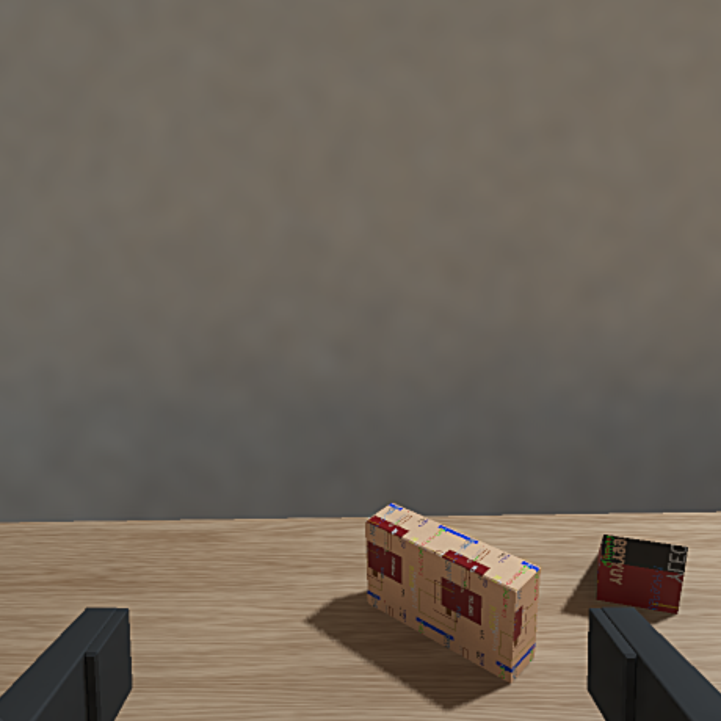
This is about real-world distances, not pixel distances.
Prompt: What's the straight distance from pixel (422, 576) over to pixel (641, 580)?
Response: 5.0 inches.

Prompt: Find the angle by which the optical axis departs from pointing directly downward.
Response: 68 degrees.

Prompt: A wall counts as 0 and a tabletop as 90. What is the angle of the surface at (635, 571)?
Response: 0 degrees.

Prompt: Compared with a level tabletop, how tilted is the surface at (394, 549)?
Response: 90 degrees.

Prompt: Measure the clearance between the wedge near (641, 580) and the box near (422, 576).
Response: 2.5 inches.

